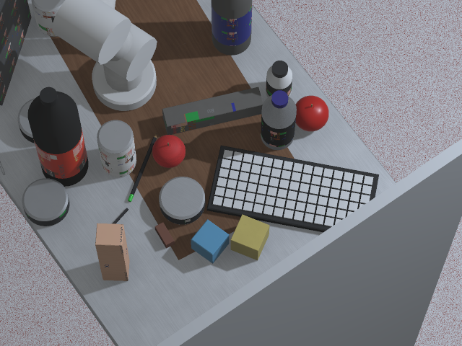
> How far from the camera would you say the keyboard at (287, 189) is (centimeters)?
308 centimeters
> Distance from the can at (182, 200) to the box at (112, 251) (centimeters)?
22 centimeters
> What's the depth of the box at (112, 251) in this frame (centimeters)?
288 centimeters
> What's the camera's distance to the can at (182, 200) (centimeters)?
305 centimeters
> Does the spot at (172, 140) fall at a range of less than 200 centimeters from the camera? (Y/N)
N
> Compute the depth of the spot at (349, 176) in camera coordinates. [centimeters]
309 centimeters
